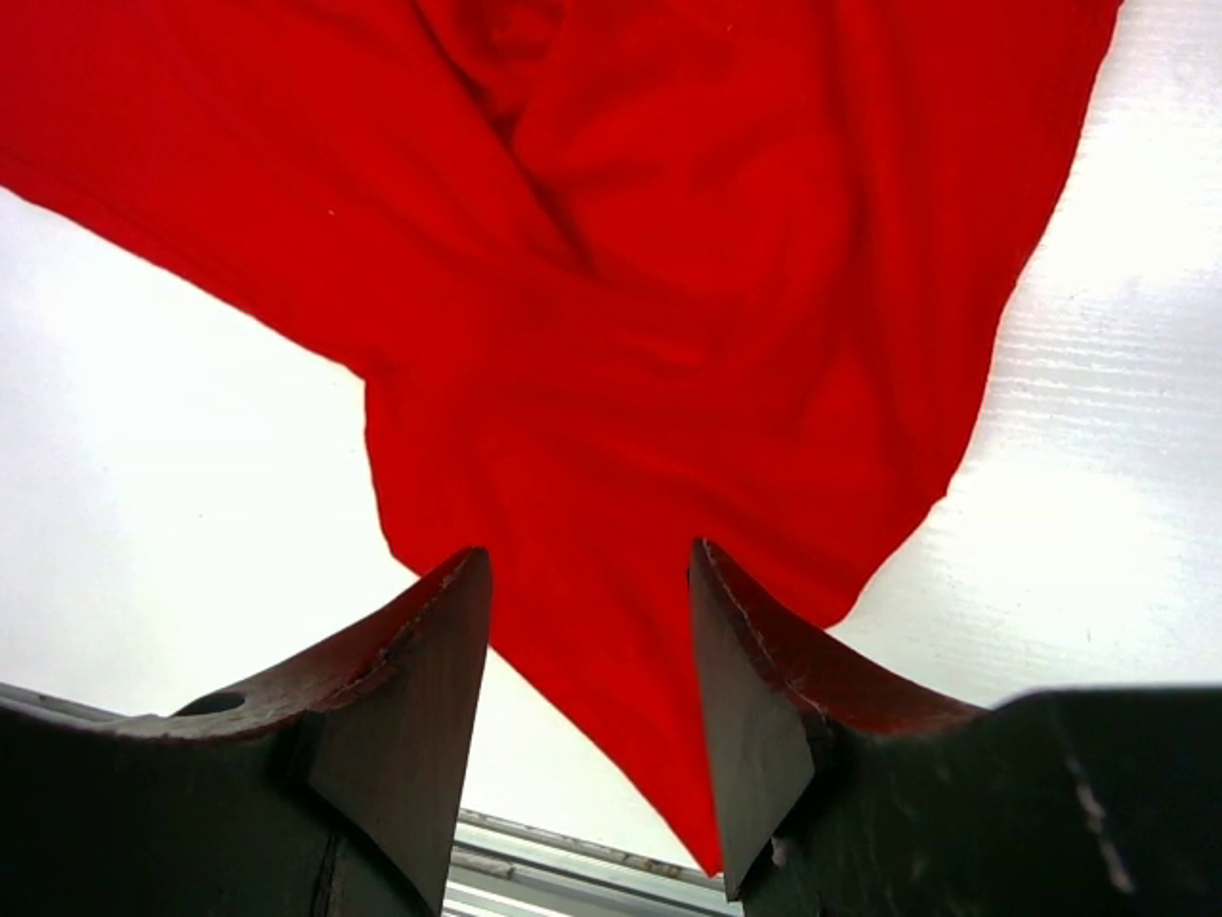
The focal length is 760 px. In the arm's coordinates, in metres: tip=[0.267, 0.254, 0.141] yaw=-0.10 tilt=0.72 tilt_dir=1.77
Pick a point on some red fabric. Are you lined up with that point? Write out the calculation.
Red fabric: at (659, 268)
Where the gripper would land if lowered straight down: (682, 460)
Error right in the picture: about -0.006 m
Error up in the picture: about 0.062 m
Picture right, in the arm's axes = (cos(yaw), sin(yaw)) = (cos(-0.10), sin(-0.10)) = (0.995, -0.100)
Picture up, in the arm's axes = (-sin(yaw), cos(yaw)) = (0.100, 0.995)
Move = error right * picture right + error up * picture up = -0.006 * (0.995, -0.100) + 0.062 * (0.100, 0.995) = (0.000, 0.062) m
New position = tip + move = (0.267, 0.254) + (0.000, 0.062) = (0.267, 0.316) m
Length of the move = sqrt(0.000^2 + 0.062^2) = 0.062 m
Lined up (within 0.02 m)? 0.062 >= 0.02, so no
